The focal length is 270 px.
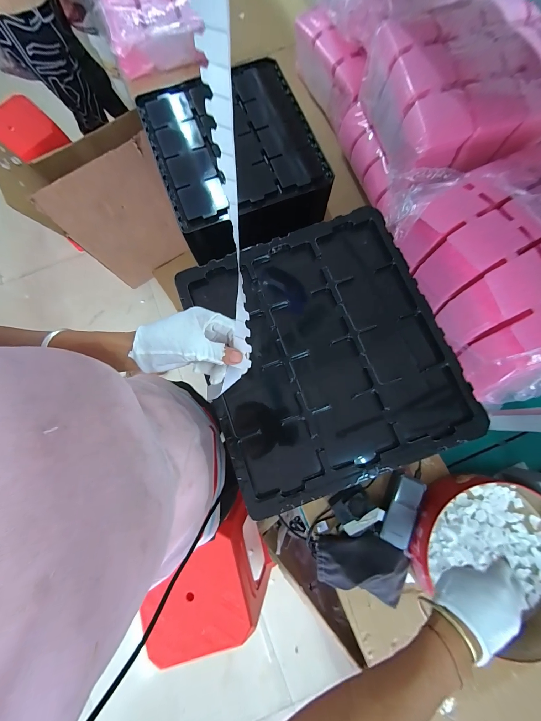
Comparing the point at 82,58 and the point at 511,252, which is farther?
the point at 82,58

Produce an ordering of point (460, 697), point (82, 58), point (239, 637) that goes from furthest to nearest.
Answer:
point (82, 58) > point (239, 637) > point (460, 697)

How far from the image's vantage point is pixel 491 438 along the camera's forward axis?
0.597 m

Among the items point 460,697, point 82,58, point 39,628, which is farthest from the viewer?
point 82,58

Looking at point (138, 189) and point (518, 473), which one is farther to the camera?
point (138, 189)

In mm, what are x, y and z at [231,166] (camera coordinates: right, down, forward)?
(-37, -184, 255)

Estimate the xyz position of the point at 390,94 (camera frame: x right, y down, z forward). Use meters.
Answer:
(0.232, -0.512, 0.518)

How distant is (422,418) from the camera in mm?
362

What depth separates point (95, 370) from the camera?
0.237 meters

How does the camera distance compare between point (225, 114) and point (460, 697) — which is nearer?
point (225, 114)

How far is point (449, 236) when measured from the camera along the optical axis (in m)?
0.412

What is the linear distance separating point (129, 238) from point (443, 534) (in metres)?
1.510

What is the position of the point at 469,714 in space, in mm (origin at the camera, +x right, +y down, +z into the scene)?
(356, 633, 481)

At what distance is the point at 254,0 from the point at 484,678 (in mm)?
1772

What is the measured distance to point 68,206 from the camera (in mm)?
967

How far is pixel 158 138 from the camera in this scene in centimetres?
60.2

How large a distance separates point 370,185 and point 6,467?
80.8cm

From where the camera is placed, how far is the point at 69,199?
944mm

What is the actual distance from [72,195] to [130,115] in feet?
1.769

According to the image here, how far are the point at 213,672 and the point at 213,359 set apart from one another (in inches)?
64.09

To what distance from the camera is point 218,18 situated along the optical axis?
212 millimetres

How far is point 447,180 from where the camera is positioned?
1.414 ft

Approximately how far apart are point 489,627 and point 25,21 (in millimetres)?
1843
